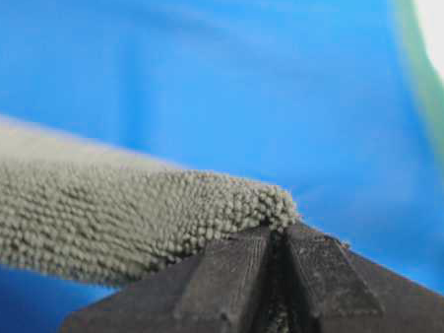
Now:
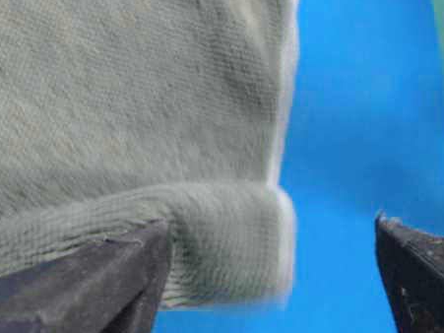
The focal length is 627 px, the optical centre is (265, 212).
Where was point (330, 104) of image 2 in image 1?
[374, 215]
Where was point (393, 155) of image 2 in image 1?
[420, 236]
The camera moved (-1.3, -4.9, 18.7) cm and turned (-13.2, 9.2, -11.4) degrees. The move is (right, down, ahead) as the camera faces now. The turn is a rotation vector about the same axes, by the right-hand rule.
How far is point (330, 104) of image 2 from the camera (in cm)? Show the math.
Match in image 1: (374, 215)
Lens distortion: small
With the camera's turn undone = (374, 215) rotated by (13.2, -9.2, 11.4) degrees = (285, 82)
Disparity in x = 285 − 330 = -45 px
Pixels from centre = 285 − 265 = 20 px
Depth = (focal length × move right − pixels from centre × move ahead) / disparity = (627 × (-1.3) − 20 × 18.7) / (-45) = (-815.1 − 374) / (-45) = -1189.1 / (-45) = 26.4 cm
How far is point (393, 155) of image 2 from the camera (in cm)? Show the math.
Match in image 1: (420, 236)
Lens distortion: small
With the camera's turn undone = (420, 236) rotated by (13.2, -9.2, 11.4) degrees = (325, 112)
Disparity in x = 325 − 393 = -68 px
Pixels from centre = 325 − 265 = 60 px
Depth = (focal length × move right − pixels from centre × move ahead) / disparity = (627 × (-1.3) − 60 × 18.7) / (-68) = (-815.1 − 1122) / (-68) = -1937.1 / (-68) = 28.5 cm
